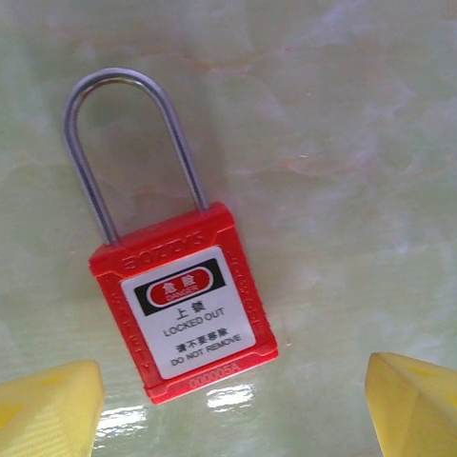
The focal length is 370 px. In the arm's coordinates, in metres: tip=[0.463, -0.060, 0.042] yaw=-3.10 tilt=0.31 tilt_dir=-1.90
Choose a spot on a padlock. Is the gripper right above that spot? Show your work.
Padlock: pixel (174, 280)
Going straight down, the gripper lands at: (230, 357)
Error right in the picture ≈ -0.014 m
Error up in the picture ≈ 0.024 m
Picture right, in the arm's axes = (cos(yaw), sin(yaw)) = (cos(-3.10), sin(-3.10)) = (-0.999, -0.042)
Picture up, in the arm's axes = (-sin(yaw), cos(yaw)) = (0.042, -0.999)
Move = error right * picture right + error up * picture up = -0.014 * (-0.999, -0.042) + 0.024 * (0.042, -0.999) = (0.015, -0.023) m
Target = tip + move = (0.463, -0.060) + (0.015, -0.023) = (0.478, -0.083) m
Length of the move = sqrt(0.015^2 + (-0.023)^2) = 0.027 m
Lined up (within 0.02 m)? 0.027 >= 0.02, so no
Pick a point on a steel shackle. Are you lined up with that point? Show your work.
Steel shackle: pixel (98, 78)
Going straight down, the gripper lands at: (230, 357)
Error right in the picture ≈ -0.033 m
Error up in the picture ≈ 0.077 m
Picture right, in the arm's axes = (cos(yaw), sin(yaw)) = (cos(-3.10), sin(-3.10)) = (-0.999, -0.042)
Picture up, in the arm's axes = (-sin(yaw), cos(yaw)) = (0.042, -0.999)
Move = error right * picture right + error up * picture up = -0.033 * (-0.999, -0.042) + 0.077 * (0.042, -0.999) = (0.036, -0.076) m
Target = tip + move = (0.463, -0.060) + (0.036, -0.076) = (0.499, -0.136) m
Length of the move = sqrt(0.036^2 + (-0.076)^2) = 0.084 m
Lined up (within 0.02 m)? 0.084 >= 0.02, so no
